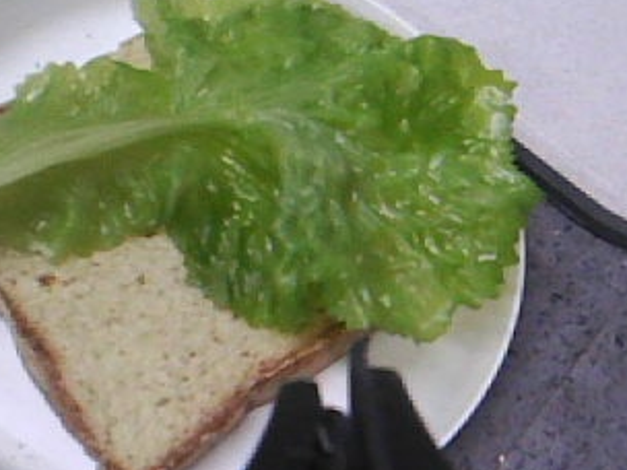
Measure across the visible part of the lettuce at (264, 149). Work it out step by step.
Actual size ≈ 14.1 cm
Opposite edges: (17, 89), (526, 214)
Apparent size = √((526 - 17)² + (214 - 89)²) = 524 px
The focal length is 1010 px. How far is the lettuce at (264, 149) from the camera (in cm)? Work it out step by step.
Depth = focal length × actual size / apparent size = 1010 × 14.1 / 524 = 27.2 cm
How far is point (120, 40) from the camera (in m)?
0.325
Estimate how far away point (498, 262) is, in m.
0.266
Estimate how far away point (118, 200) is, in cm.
26.7
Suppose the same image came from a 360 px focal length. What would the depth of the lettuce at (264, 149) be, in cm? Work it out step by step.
Depth = focal length × actual size / apparent size = 360 × 14.1 / 524 = 9.7 cm
